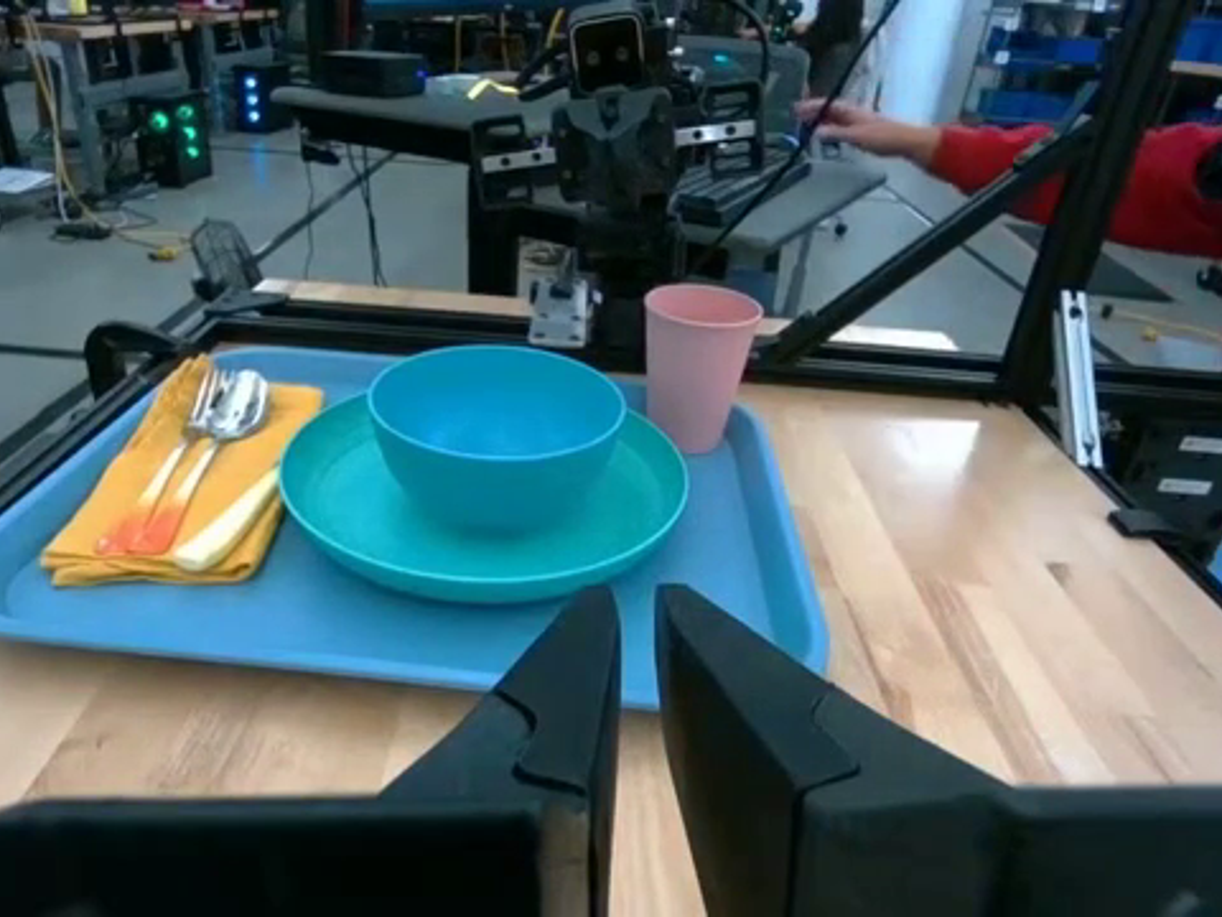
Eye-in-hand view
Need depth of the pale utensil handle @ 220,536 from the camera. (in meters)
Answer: The depth is 0.454 m.
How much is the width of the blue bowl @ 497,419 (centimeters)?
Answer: My estimate is 12.8 cm.
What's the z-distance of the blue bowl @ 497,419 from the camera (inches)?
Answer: 20.9 in, roughly.
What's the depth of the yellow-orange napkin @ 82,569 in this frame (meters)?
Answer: That's 0.434 m.
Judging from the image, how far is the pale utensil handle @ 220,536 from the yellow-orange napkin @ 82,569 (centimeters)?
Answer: I get 7.0 cm.
